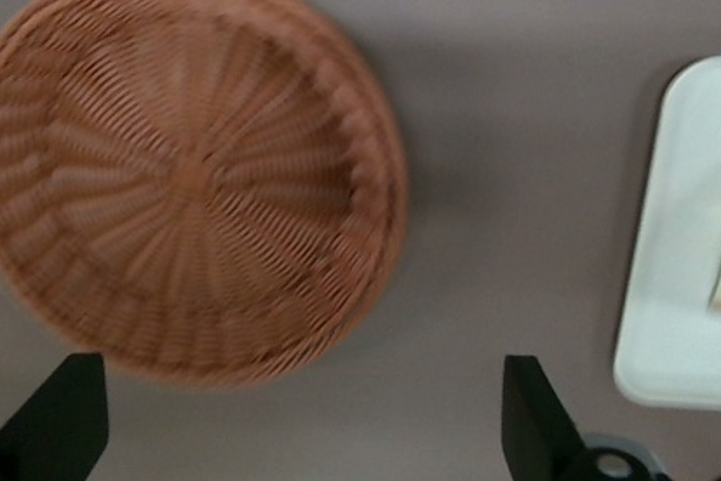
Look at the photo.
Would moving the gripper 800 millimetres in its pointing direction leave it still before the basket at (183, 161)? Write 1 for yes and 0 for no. 0
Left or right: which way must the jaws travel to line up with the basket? left
